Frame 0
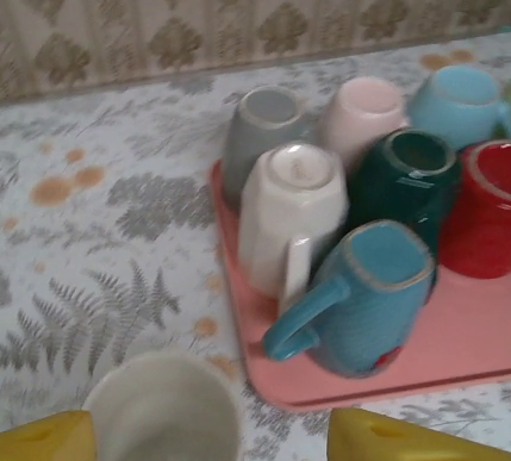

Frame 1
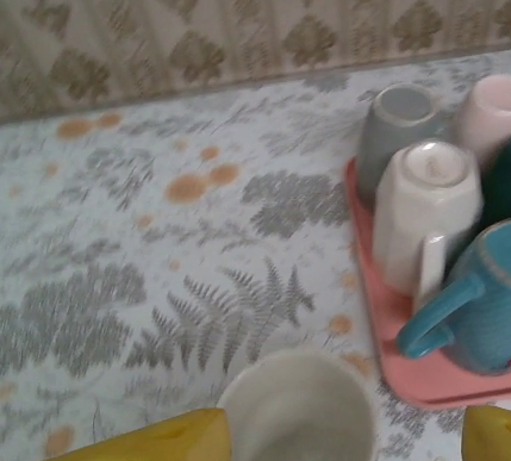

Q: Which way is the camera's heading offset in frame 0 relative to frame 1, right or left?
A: right
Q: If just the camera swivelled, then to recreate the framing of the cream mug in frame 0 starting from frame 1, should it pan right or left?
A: right
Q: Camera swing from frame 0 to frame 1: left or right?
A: left
